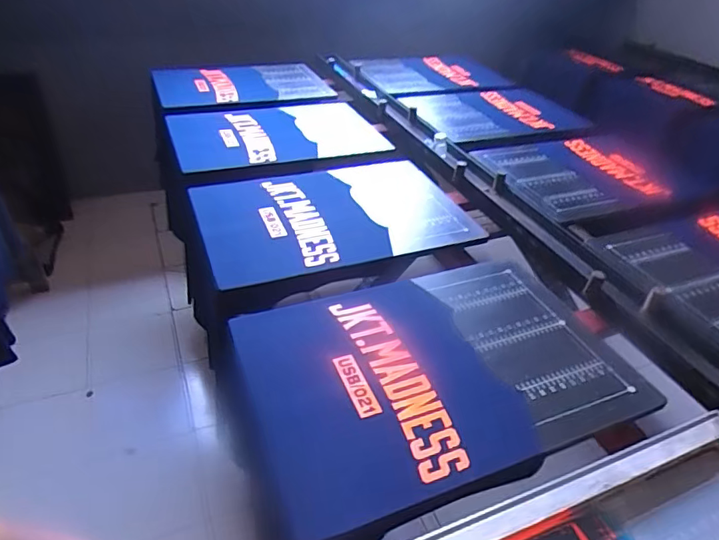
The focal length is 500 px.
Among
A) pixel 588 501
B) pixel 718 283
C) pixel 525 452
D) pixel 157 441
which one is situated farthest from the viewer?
pixel 157 441

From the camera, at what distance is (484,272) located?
0.98 m

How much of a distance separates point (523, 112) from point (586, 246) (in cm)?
73.5

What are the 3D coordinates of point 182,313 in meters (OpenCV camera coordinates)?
(-0.664, 0.161, 1.872)

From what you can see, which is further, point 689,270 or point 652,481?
point 689,270

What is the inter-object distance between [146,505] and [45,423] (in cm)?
39.9

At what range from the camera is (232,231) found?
104.7 cm

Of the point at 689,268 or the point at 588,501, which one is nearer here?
the point at 588,501

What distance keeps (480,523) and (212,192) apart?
33.47 inches

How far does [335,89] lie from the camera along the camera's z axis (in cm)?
164.5

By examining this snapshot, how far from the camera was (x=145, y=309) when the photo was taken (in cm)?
184.4

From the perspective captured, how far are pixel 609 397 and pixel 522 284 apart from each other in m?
0.27

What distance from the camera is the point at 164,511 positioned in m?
1.43

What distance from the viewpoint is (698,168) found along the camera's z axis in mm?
1641

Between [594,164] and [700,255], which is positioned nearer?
[700,255]

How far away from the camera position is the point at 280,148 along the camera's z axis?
53.63 inches

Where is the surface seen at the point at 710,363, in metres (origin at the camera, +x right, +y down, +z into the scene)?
(0.568, 0.151, 0.813)

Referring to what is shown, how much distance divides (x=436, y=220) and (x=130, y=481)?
117.4cm

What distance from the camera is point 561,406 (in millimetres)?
751

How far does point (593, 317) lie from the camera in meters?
0.93

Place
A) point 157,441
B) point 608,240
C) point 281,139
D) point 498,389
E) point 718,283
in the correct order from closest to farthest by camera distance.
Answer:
point 498,389 < point 718,283 < point 608,240 < point 281,139 < point 157,441

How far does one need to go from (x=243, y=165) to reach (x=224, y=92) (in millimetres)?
431

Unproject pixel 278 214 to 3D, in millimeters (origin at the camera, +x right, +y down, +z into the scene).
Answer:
(-177, -122, 1094)
